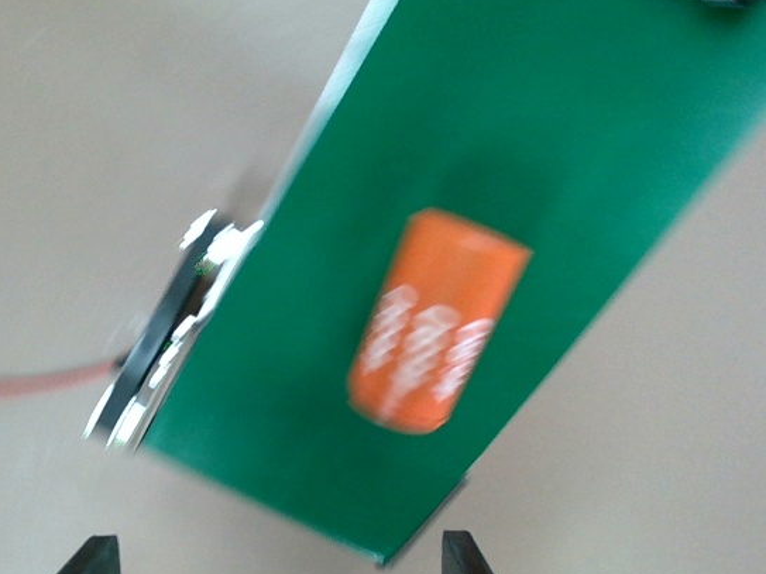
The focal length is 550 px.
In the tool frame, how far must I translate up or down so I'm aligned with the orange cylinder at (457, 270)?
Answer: Move 0.084 meters up.
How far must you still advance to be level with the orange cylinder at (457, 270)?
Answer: 0.035 meters in the pointing direction.
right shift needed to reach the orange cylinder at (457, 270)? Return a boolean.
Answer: true
